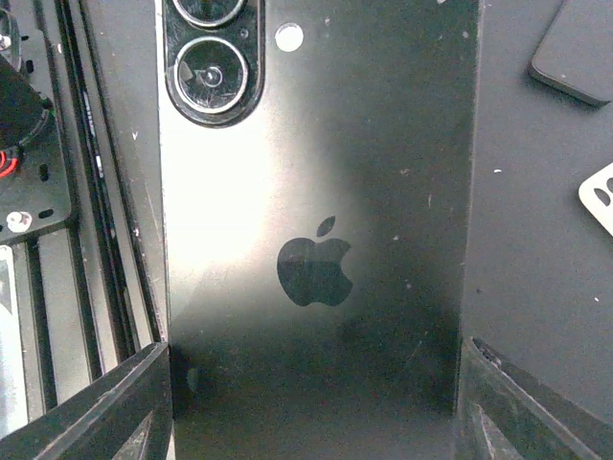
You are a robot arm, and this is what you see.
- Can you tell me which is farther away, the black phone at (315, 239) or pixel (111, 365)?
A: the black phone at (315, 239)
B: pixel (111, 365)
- B
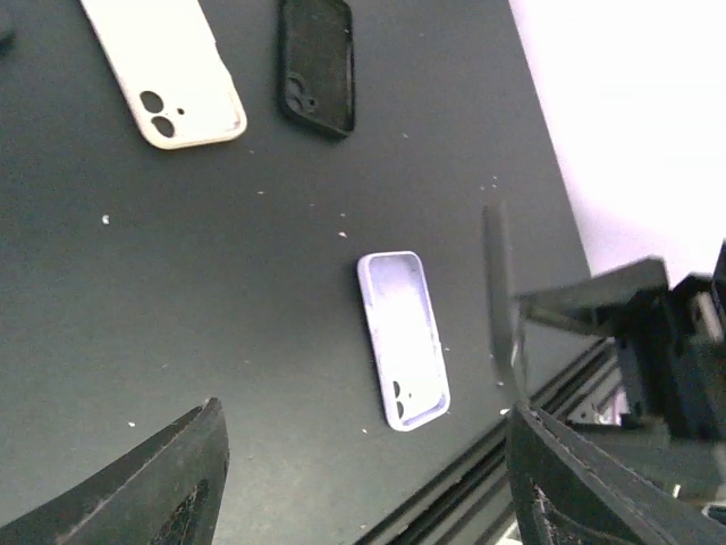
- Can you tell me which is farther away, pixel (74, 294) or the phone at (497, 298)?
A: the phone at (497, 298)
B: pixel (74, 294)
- B
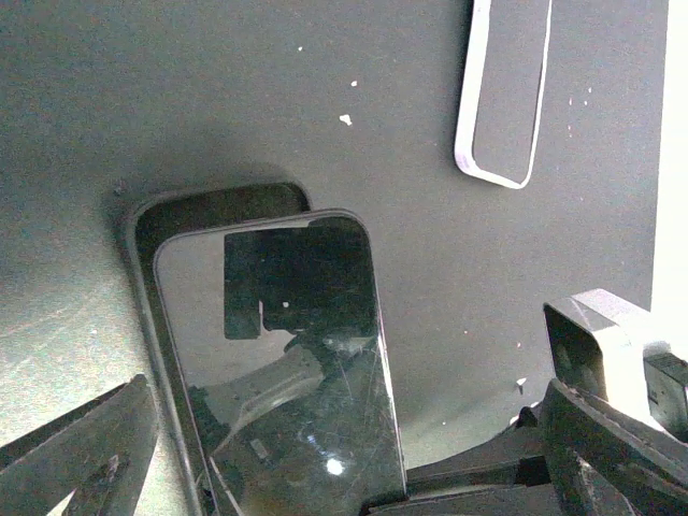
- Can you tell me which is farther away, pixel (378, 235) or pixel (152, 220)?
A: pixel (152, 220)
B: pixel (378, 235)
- B
